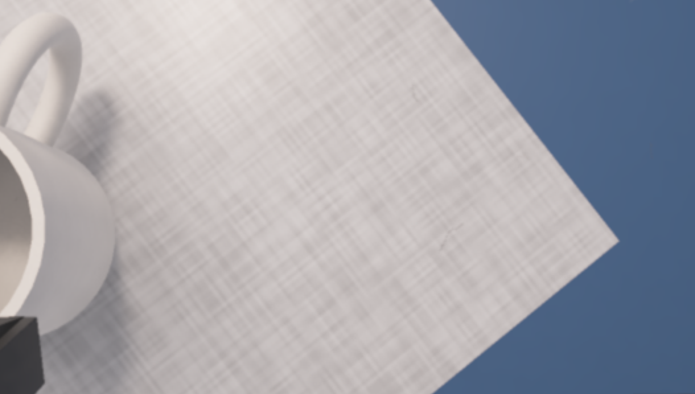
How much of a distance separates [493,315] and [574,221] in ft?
0.146

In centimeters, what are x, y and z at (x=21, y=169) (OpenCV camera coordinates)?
(-8.2, -0.7, 20.7)

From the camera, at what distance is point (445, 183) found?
0.290 metres

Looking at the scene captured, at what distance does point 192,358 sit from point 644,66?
0.192 m

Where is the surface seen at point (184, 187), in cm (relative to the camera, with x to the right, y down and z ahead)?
(-5.7, -0.3, 28.5)

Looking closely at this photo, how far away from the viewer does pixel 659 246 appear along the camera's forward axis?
0.961 feet

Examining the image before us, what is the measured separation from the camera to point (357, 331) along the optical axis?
11.23 inches

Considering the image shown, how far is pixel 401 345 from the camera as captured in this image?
0.286 meters

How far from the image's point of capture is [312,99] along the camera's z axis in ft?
0.951

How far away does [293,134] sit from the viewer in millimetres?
289

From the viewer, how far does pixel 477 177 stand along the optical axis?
29.1 cm

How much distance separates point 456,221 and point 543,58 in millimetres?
68

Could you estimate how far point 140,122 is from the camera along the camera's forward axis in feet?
0.939

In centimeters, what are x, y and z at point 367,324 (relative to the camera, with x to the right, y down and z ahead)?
(0.7, 4.4, 28.6)

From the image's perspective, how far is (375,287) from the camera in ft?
0.940
